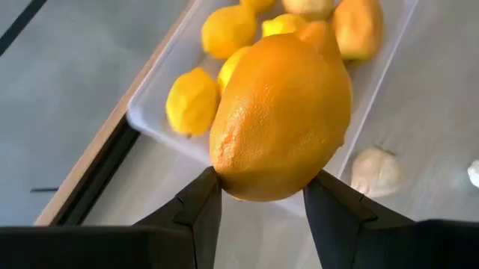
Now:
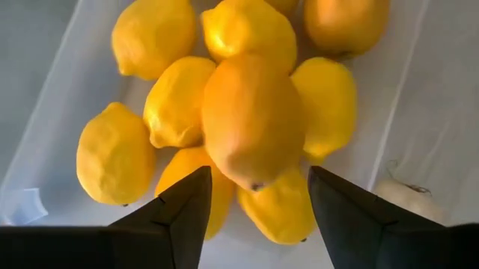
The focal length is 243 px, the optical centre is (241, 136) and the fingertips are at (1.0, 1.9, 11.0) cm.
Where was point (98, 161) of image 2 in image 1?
[185, 99]
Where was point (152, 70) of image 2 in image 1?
[225, 51]
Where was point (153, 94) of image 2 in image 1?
[225, 66]
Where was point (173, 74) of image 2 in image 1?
[241, 54]
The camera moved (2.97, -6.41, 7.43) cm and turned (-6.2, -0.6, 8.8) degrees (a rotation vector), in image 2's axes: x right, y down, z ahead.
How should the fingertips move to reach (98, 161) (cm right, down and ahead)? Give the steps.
Same point in image 1: (185, 99)
Lens distortion: small
Corrected for the turn = (185, 99) rotated by (6.2, 0.6, -8.8) degrees = (179, 81)
Parallax in x = 179 - 98 = 81 px
Pixels from centre = 179 - 241 = -62 px
Depth = (focal length * move right - pixels from centre * move ahead) / parallax = (243 * 2.97 - (-62) * 7.43) / 81 = (721.71 - (-460.66)) / 81 = 1182.37 / 81 = 14.6 cm
Right of the camera = (x - centre x) * depth / focal length = (98 - 241) * 14.6 / 243 = -8.6 cm
Down from the camera = (y - centre y) * depth / focal length = (161 - 136) * 14.6 / 243 = 1.5 cm
From the fingertips = (right, down, depth) - fingertips = (-8.6, 1.5, 14.6) - (1.0, 1.9, 11.0) = (-9.6, -0.4, 3.6) cm
Is that point where the fingertips would close? no
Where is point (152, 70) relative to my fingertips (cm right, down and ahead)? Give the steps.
Same point in image 1: (225, 51)
Lens distortion: small
Corrected for the turn = (225, 51) rotated by (6.2, 0.6, -8.8) degrees = (211, 24)
Parallax in x = 211 - 152 = 59 px
Pixels from centre = 211 - 241 = -30 px
Depth = (focal length * move right - pixels from centre * move ahead) / parallax = (243 * 2.97 - (-30) * 7.43) / 59 = (721.71 - (-222.9)) / 59 = 944.61 / 59 = 16.0 cm
Right of the camera = (x - centre x) * depth / focal length = (152 - 241) * 16.0 / 243 = -5.9 cm
Down from the camera = (y - centre y) * depth / focal length = (70 - 136) * 16.0 / 243 = -4.3 cm
From the fingertips = (right, down, depth) - fingertips = (-5.9, -4.3, 16.0) - (1.0, 1.9, 11.0) = (-6.9, -6.2, 5.0) cm
Is that point where the fingertips would close? no
